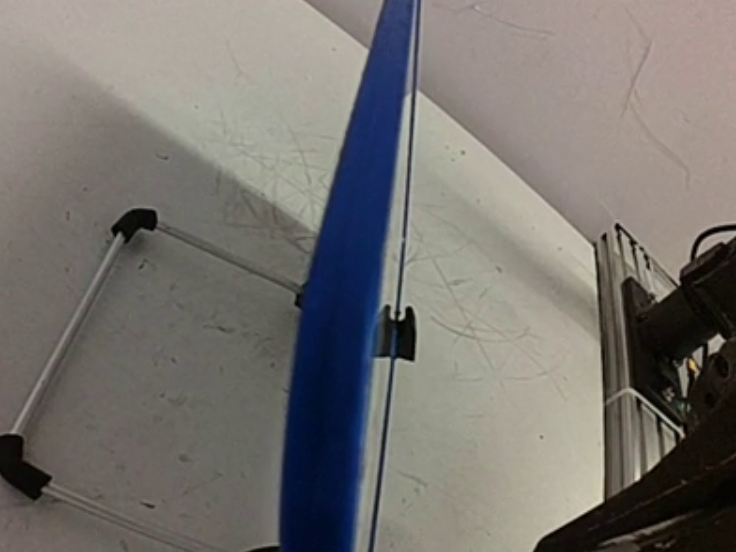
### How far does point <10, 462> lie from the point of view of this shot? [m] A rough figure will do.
0.20 m

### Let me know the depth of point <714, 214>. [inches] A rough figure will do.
27 in

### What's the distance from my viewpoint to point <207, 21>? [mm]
508 mm

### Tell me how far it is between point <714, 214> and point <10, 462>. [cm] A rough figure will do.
75 cm

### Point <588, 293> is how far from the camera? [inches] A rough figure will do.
25 in

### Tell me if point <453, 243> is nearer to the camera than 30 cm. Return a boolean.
false

